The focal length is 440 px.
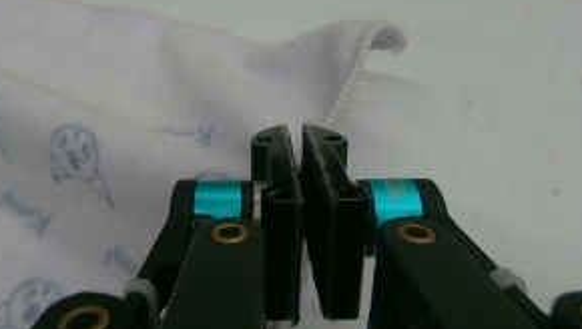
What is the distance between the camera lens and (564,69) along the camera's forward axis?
0.19 meters

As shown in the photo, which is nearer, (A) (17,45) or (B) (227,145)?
(B) (227,145)

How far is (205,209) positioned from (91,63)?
0.466ft

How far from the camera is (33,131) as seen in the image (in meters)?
0.15

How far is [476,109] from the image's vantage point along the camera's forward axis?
0.18m

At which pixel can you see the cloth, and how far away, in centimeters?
(27, 109), 15.5 centimeters

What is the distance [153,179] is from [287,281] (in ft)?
0.26

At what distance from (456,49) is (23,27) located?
20.9 cm

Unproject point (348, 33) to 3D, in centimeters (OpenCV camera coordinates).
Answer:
(2.1, -4.9, 16.4)

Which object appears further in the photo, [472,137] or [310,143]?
[472,137]

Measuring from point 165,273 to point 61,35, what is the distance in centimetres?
18.0

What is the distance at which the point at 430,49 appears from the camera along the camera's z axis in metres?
0.20

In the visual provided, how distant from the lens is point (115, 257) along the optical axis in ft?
0.46

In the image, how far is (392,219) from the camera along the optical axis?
0.08 metres

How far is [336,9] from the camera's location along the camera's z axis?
0.695 feet

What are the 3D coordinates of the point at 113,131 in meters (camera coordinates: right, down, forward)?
(-0.065, -0.012, 0.152)

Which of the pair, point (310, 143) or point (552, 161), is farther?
point (552, 161)

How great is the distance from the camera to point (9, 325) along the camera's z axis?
0.12m
